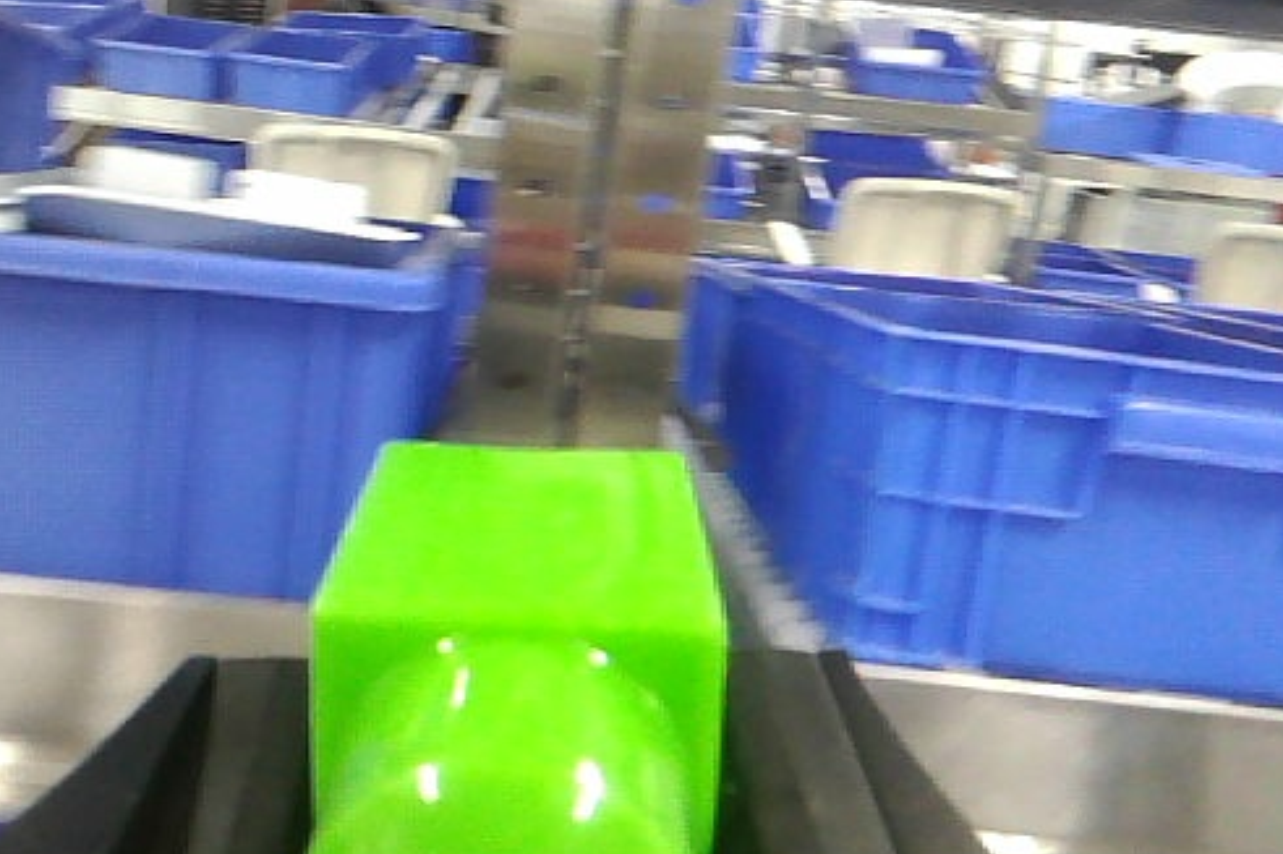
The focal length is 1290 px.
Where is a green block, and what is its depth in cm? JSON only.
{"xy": [518, 622], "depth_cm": 9.3}
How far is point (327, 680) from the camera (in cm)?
9.5
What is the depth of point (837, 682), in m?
0.10
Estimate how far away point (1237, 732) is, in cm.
55.0
